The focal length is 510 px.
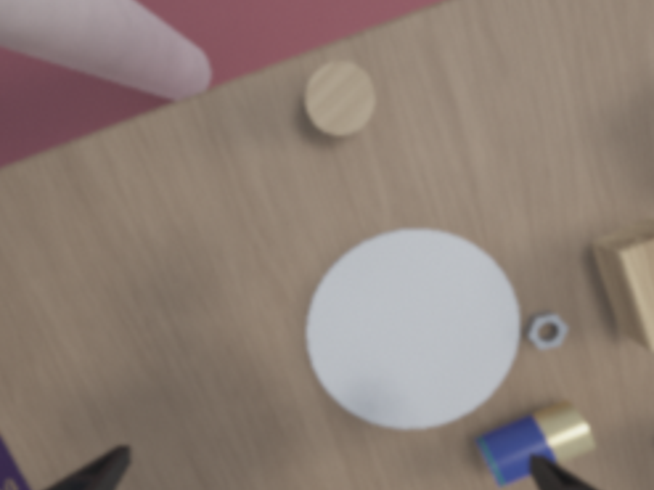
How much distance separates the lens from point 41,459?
0.880 feet

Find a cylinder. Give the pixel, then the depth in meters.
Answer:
(340, 99), 0.207 meters

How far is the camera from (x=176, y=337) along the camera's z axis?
0.255 meters

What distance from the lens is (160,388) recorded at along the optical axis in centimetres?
26.0

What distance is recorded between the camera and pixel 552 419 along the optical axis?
0.788 feet

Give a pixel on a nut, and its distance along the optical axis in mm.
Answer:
(552,335), 248 mm

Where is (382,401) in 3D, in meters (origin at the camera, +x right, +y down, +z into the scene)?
(0.029, 0.082, 0.255)

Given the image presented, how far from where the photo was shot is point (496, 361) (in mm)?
250

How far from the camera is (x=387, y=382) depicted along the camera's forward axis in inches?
9.96

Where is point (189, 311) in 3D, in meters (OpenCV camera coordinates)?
(-0.069, 0.035, 0.252)

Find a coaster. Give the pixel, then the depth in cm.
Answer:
(414,329), 24.8 cm

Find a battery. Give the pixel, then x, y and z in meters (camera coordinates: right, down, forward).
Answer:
[536,435], at (0.101, 0.093, 0.238)

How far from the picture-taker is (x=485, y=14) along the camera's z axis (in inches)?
8.91

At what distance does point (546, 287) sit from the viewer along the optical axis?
24.7cm
